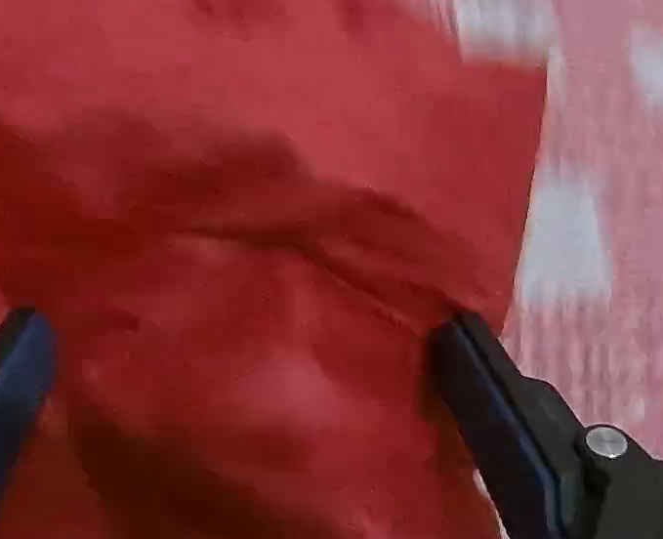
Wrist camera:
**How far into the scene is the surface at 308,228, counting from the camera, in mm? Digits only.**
121

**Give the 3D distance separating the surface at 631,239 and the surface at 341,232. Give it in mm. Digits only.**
114

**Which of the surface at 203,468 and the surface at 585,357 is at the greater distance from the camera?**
surface at 585,357

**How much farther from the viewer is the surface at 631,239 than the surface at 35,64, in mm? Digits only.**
68

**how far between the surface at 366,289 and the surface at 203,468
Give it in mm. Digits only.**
48

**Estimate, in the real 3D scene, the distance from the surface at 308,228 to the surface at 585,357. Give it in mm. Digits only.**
94

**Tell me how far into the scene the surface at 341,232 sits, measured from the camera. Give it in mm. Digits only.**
123

